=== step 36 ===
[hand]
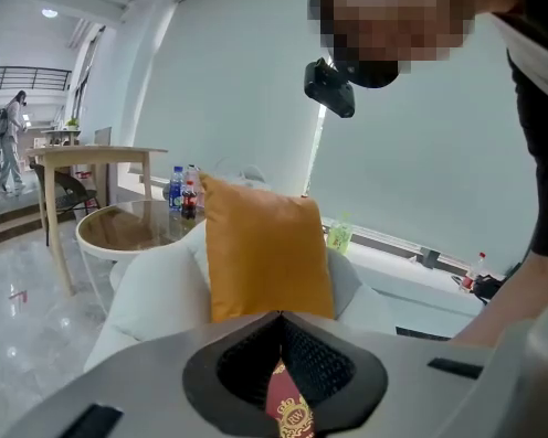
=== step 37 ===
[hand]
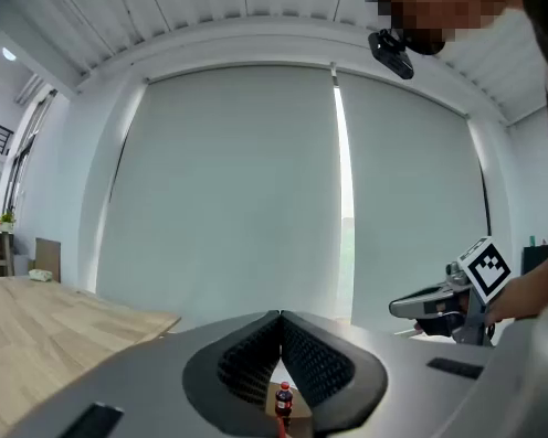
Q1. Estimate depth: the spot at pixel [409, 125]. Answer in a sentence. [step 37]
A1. The estimated depth of the spot at pixel [409, 125] from the camera is 1042 mm.

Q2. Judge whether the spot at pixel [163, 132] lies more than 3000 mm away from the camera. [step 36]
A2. no

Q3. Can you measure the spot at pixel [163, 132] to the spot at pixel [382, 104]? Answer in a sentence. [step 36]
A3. Measured in 3D, the distance from the spot at pixel [163, 132] to the spot at pixel [382, 104] is 1574 mm.

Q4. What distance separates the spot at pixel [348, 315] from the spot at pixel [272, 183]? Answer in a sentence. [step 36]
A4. The distance separating the spot at pixel [348, 315] and the spot at pixel [272, 183] is roughly 798 mm.

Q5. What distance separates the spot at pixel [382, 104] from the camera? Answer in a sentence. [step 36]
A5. The spot at pixel [382, 104] lies at roughly 658 mm from the camera.

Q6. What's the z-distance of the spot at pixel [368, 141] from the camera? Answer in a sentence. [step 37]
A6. The estimated depth of the spot at pixel [368, 141] from the camera is 1014 mm.

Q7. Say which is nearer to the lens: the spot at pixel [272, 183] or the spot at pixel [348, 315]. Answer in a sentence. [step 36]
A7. Of the spot at pixel [272, 183] and the spot at pixel [348, 315], nearest the camera position is the spot at pixel [348, 315].

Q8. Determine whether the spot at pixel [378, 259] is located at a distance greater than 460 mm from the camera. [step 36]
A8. yes

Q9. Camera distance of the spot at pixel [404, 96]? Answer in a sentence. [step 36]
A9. In camera coordinates, the spot at pixel [404, 96] has a depth of 602 mm.

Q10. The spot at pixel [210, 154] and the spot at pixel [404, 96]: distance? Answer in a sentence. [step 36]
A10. The segment joining the spot at pixel [210, 154] and the spot at pixel [404, 96] has a length of 1213 mm.

